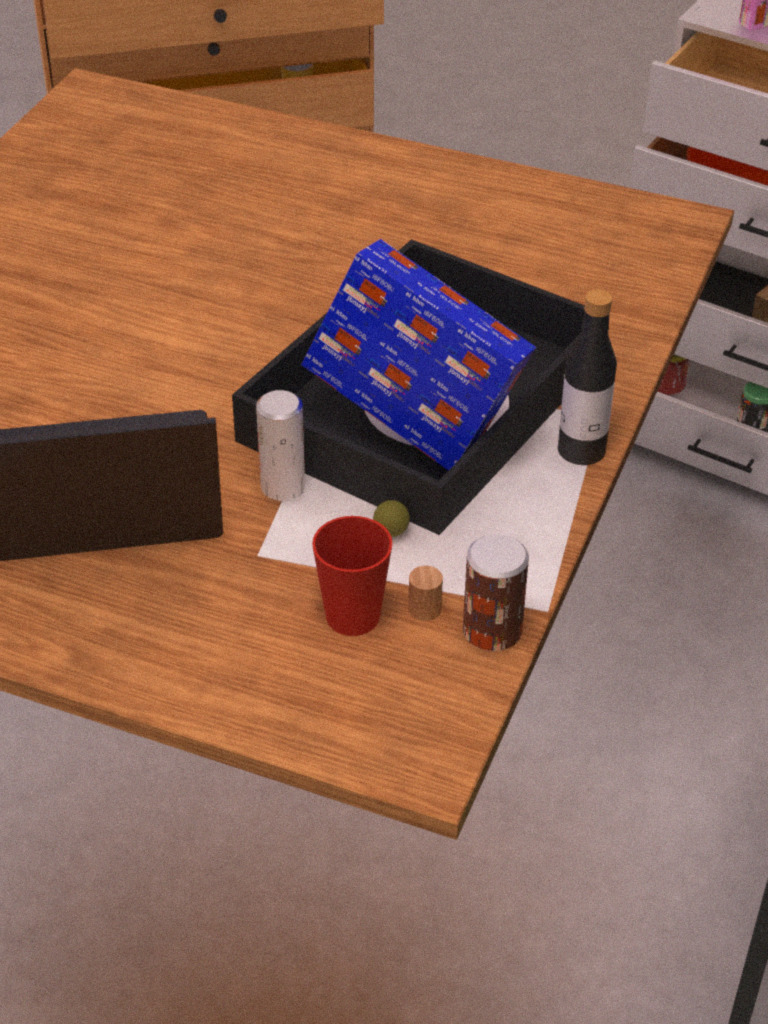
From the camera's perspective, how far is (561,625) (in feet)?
10.44

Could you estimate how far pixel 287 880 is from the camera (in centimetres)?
277.1

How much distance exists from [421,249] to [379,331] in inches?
13.34

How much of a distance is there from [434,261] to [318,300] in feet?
0.55

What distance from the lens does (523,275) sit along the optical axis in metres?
2.41

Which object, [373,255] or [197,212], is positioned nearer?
[373,255]

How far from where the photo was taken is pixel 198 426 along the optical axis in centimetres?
185.1

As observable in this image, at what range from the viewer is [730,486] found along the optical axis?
3.46m

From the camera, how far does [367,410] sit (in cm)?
207.6

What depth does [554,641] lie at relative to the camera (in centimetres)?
315.2

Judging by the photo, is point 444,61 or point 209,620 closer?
point 209,620

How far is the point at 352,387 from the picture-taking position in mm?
2073

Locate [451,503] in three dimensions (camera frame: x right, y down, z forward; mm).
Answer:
(79, -10, 2019)

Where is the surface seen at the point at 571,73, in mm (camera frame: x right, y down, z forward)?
(506, -1183, 4664)

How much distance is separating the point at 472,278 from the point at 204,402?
400 mm

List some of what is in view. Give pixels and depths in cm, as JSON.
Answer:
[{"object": "bottle", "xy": [588, 386], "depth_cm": 203.4}, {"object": "can", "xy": [495, 592], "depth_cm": 182.7}]

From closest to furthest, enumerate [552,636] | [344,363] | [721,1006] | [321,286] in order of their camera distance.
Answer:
[344,363]
[321,286]
[721,1006]
[552,636]

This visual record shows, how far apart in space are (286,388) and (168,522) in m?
0.29
